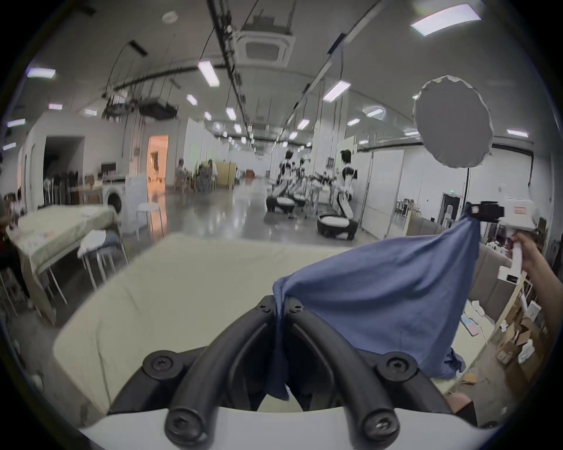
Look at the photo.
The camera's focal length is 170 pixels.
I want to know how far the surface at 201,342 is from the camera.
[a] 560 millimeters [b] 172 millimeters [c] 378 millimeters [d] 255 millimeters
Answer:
c
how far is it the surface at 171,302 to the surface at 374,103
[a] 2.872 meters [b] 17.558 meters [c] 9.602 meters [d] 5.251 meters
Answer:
c
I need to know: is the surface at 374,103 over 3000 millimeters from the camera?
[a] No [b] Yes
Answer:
b
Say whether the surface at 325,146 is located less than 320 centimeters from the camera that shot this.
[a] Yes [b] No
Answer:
b
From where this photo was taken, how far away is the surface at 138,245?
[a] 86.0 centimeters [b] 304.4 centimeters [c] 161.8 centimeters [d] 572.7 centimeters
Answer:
c
